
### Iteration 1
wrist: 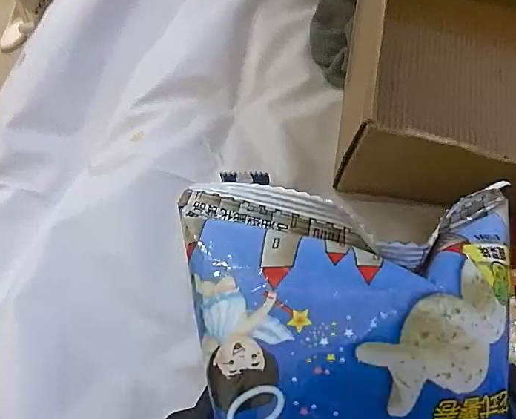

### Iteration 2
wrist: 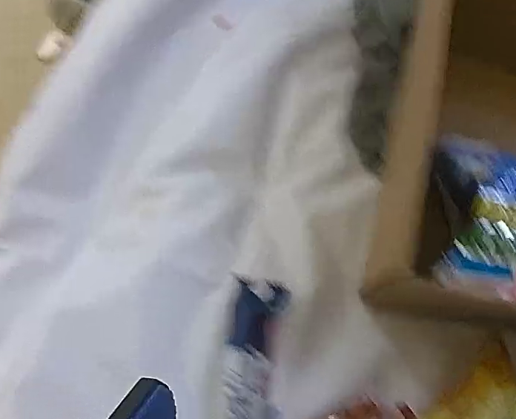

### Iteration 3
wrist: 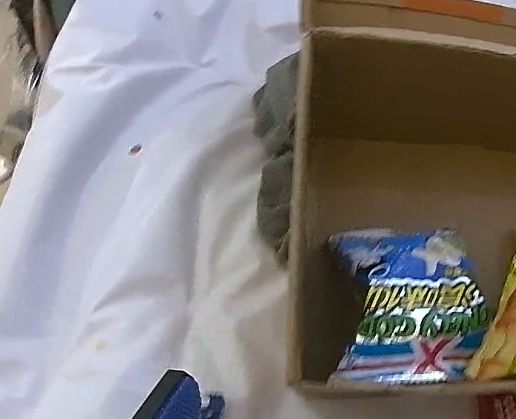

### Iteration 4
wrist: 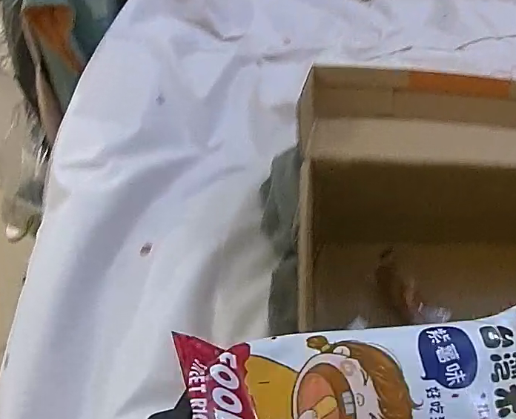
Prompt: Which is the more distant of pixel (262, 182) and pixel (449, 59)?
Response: pixel (449, 59)

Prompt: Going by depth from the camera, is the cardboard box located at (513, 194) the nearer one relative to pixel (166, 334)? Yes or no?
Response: yes

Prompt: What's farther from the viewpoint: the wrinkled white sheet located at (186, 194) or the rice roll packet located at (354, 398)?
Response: wrinkled white sheet

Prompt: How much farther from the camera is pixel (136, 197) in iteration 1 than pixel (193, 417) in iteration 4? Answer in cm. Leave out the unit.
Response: 16.6

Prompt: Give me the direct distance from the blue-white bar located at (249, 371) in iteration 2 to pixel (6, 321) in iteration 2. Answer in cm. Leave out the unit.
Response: 15.0

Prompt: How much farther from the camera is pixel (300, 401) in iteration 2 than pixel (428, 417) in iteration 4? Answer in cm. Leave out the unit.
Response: 11.6

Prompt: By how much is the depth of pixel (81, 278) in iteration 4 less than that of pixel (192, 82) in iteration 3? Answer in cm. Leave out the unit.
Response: 9.0

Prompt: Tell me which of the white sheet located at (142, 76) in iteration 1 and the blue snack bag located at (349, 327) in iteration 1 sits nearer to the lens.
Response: blue snack bag

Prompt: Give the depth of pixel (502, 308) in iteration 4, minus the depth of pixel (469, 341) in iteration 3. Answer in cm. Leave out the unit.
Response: 7.5

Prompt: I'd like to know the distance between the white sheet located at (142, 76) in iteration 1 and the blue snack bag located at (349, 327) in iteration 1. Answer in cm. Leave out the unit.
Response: 27.3

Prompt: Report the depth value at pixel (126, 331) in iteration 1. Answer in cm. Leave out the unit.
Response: 22.4

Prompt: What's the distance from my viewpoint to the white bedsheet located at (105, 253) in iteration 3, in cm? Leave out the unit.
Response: 32.3

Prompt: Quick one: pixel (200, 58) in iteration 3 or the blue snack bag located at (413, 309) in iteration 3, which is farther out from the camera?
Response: pixel (200, 58) in iteration 3

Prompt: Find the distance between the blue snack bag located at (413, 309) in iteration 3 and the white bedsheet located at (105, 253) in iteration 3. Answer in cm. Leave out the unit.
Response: 22.0

